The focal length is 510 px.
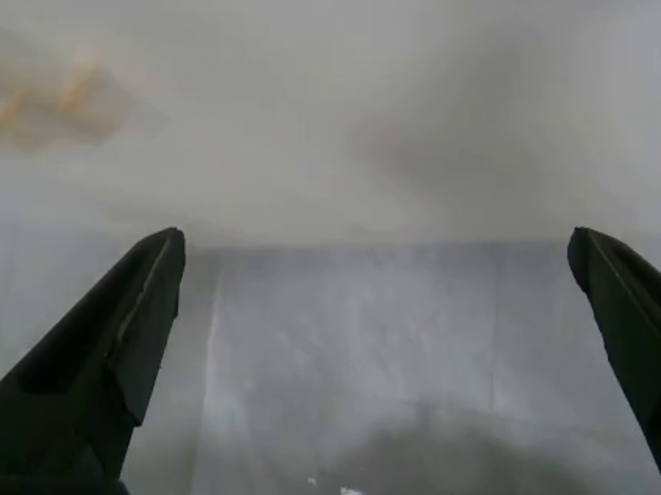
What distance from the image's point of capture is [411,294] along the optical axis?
2.628 ft

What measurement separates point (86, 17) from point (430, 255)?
62.3 cm

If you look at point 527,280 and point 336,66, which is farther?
point 527,280

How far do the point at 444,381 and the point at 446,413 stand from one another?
0.044m

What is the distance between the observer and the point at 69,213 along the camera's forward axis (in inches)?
28.11

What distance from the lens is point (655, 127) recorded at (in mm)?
290

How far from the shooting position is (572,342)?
0.659 meters

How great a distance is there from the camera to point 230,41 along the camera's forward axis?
25.5cm

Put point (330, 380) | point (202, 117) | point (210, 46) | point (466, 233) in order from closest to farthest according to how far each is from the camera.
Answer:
1. point (210, 46)
2. point (202, 117)
3. point (466, 233)
4. point (330, 380)

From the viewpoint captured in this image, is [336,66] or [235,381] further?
[235,381]

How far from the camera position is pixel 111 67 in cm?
29.4

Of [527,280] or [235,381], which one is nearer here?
[527,280]

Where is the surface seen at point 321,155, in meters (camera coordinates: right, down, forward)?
(-0.007, -0.071, 0.393)

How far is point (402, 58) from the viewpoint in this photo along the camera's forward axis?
0.251m

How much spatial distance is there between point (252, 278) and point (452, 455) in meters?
0.489

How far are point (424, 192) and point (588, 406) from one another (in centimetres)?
39.0

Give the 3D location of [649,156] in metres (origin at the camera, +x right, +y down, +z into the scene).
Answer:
(0.210, -0.060, 0.330)

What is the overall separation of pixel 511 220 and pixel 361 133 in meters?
0.244

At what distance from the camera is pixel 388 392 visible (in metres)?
0.793

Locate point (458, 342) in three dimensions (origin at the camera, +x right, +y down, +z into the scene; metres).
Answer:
(0.189, 0.140, 0.745)

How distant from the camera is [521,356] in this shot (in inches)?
27.26

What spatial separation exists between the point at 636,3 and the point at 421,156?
0.190 meters

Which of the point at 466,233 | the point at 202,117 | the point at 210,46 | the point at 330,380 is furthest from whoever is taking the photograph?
the point at 330,380
